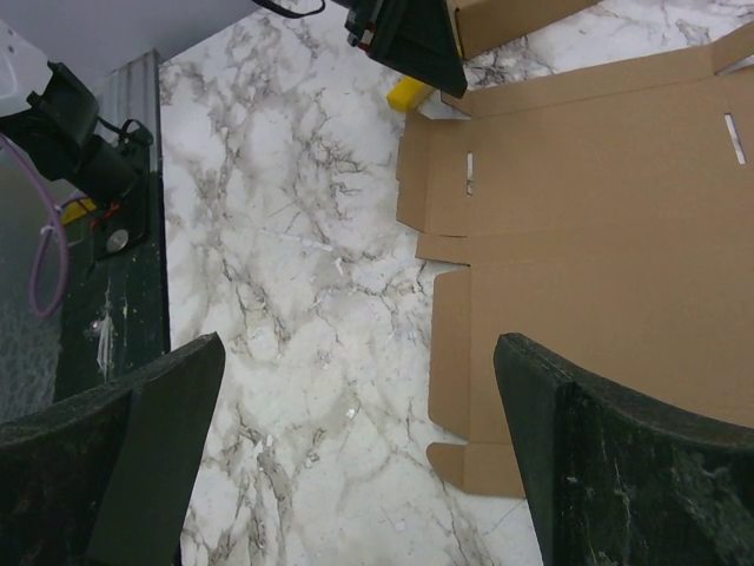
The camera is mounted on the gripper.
Prompt: Forward gap along the approach axis between gripper tips and the cardboard box at [597, 215]? Report lengths in inches.
Response: 7 inches.

Prompt: How far ahead of your fingertips is the small yellow block at [409, 93], counting only the way the gripper faces? Report lengths in inches.
Response: 14 inches.

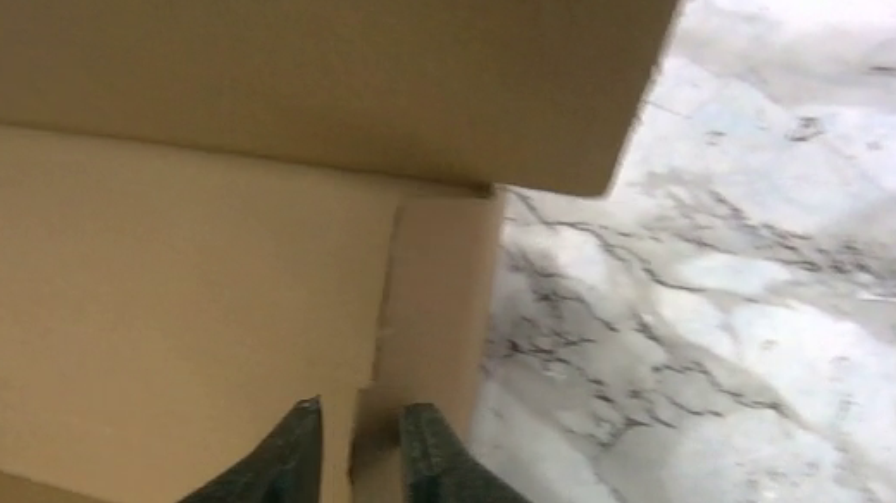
Prompt: Forward gap along the approach axis between gripper tips and the narrower ready-made brown box at [169, 164]? Report lengths in inches.
Response: 3 inches.

